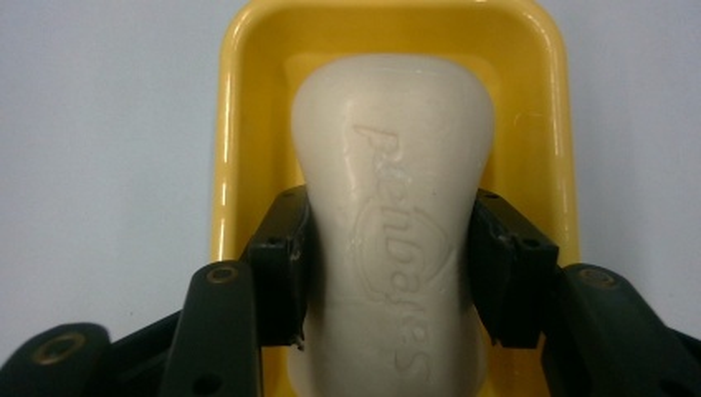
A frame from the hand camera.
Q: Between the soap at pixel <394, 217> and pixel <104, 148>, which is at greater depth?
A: Pixel <104, 148>
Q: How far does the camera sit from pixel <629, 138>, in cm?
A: 13.0 cm
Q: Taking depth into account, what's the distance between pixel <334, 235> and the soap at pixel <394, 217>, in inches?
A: 0.5 in
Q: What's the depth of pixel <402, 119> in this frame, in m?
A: 0.070 m
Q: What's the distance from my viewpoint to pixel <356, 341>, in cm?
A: 7.0 cm
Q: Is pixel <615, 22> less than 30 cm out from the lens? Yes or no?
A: Yes
